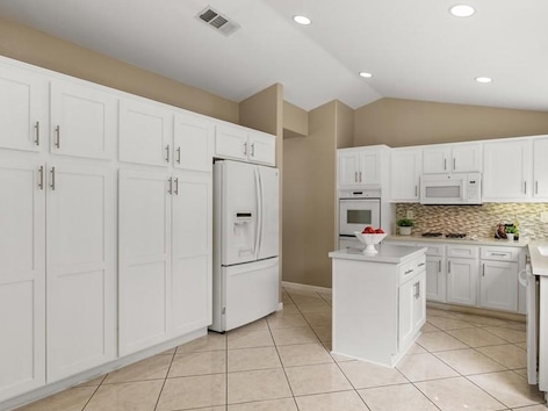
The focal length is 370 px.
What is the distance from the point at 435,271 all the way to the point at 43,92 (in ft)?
14.2

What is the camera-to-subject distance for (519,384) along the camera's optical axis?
2538 millimetres

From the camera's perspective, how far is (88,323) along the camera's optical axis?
2.78 meters

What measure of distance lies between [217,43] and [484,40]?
2304 mm

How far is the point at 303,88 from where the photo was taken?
4.88 metres

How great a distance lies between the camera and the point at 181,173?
11.3ft

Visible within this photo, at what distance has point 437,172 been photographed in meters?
4.78

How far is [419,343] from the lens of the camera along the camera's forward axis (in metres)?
3.41

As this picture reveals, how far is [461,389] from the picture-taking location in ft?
8.25

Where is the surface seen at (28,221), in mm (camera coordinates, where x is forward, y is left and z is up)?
(2457, 1524, -101)

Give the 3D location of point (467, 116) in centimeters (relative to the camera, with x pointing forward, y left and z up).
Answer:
(491, -264, 121)

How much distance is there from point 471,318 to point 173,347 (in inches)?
129

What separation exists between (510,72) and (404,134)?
2161mm

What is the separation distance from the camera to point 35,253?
8.17 feet

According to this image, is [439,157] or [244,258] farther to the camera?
[439,157]

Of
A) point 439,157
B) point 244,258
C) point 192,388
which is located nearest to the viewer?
point 192,388

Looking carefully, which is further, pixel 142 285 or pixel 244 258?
pixel 244 258

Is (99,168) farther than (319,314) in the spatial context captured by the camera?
No

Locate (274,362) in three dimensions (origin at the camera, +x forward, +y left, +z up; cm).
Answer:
(309, -1, -131)

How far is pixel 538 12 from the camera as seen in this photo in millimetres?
2163

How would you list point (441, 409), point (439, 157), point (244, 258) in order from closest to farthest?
point (441, 409)
point (244, 258)
point (439, 157)

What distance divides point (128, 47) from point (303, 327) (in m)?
3.22

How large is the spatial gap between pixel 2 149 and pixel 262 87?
9.74ft
